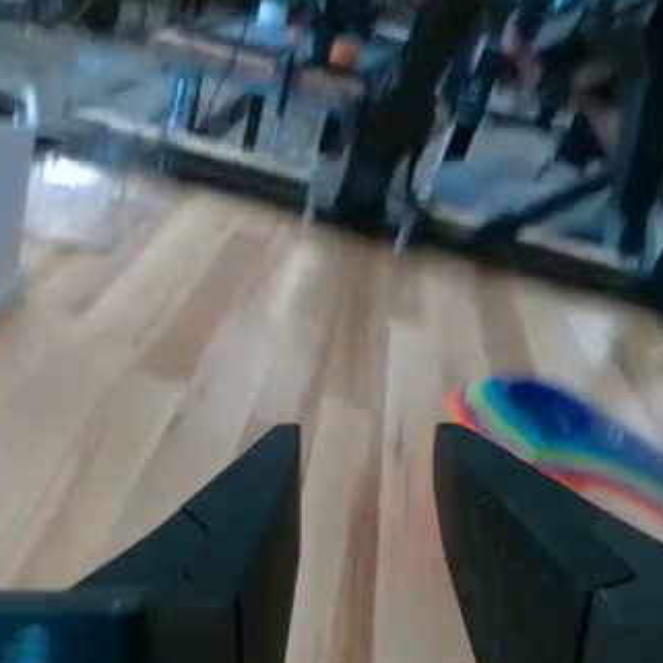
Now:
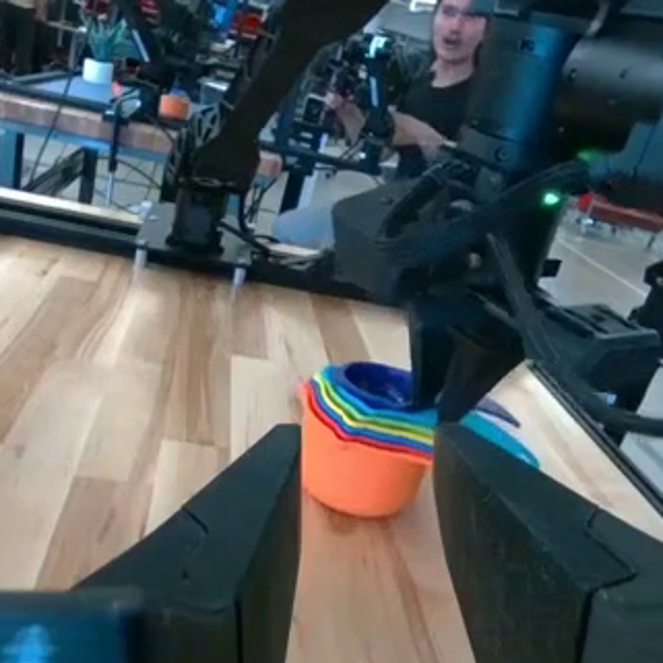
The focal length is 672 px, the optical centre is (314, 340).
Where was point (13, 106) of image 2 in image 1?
[195, 52]
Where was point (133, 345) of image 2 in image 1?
[299, 302]
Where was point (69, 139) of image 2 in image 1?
[242, 82]
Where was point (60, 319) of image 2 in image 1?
[236, 270]
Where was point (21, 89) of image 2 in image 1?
[203, 33]
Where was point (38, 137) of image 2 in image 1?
[214, 78]
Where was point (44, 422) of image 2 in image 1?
[222, 368]
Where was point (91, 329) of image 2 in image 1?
[263, 282]
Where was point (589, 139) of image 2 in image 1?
moved
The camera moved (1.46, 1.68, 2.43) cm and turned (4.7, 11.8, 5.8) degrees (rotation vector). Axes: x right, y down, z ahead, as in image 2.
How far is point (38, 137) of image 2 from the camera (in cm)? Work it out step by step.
Match in image 1: (214, 78)
Lens distortion: small
With the camera's turn undone = (214, 78) rotated by (-4.7, -11.8, -5.8) degrees = (46, 146)
Parallax in y = 146 - 137 = 9 px, too small to triangulate
Estimated depth: about 181.6 cm
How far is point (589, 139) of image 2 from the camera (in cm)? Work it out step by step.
Match in image 1: it moved, so can't triangulate
Estimated depth: about 25.9 cm
